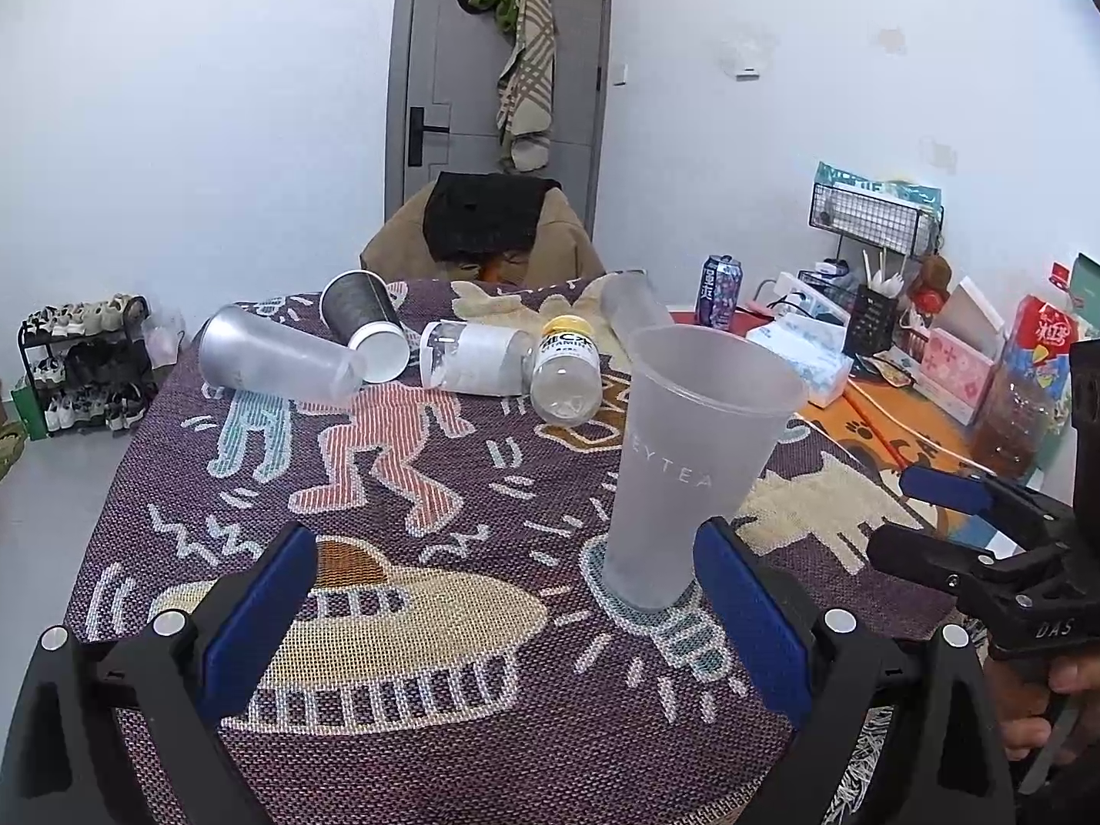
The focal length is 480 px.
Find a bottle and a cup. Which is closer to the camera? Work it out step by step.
Bottle: pixel (566, 372), depth ≈ 39.9 cm
Cup: pixel (697, 469), depth ≈ 18.4 cm
Depths: 18.4 < 39.9
Closer to the camera: cup
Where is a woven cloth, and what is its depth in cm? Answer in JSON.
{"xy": [427, 784], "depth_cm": 15.3}
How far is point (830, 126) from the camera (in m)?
0.788
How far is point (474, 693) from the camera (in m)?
0.200
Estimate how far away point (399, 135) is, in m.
1.552
